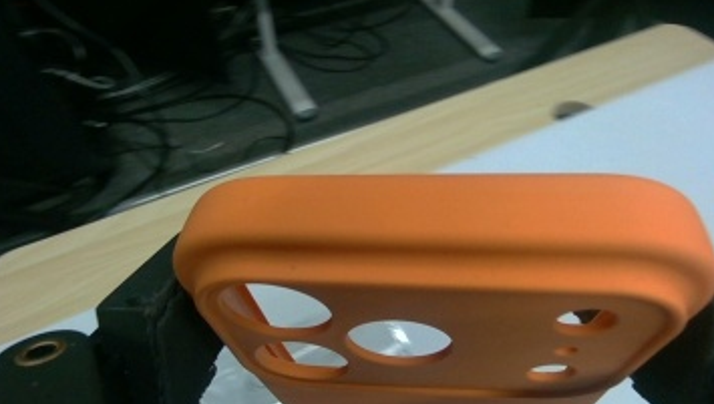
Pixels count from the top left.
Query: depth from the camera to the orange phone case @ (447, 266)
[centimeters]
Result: 5.4 centimeters
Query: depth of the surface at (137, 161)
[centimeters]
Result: 136.7 centimeters
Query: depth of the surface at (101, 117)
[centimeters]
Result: 139.0 centimeters
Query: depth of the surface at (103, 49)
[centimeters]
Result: 137.2 centimeters
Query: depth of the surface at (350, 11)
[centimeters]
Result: 185.4 centimeters
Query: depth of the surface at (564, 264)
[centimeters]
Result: 5.1 centimeters
